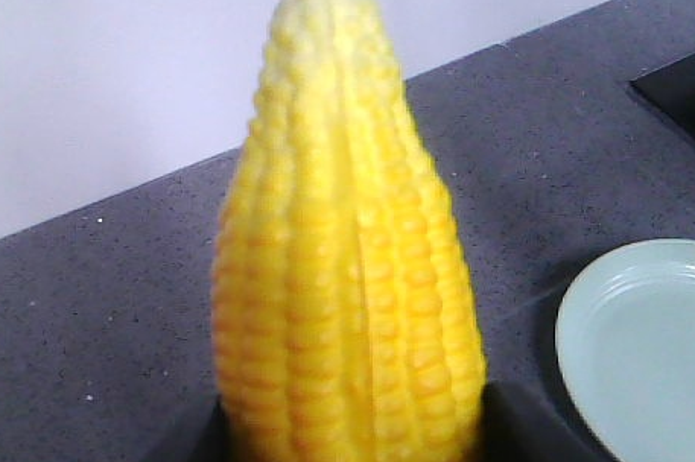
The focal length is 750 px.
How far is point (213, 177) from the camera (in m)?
0.584
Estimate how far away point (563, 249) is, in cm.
55.4
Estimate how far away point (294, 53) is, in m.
0.102
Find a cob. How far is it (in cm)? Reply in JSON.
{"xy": [347, 339], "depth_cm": 9.7}
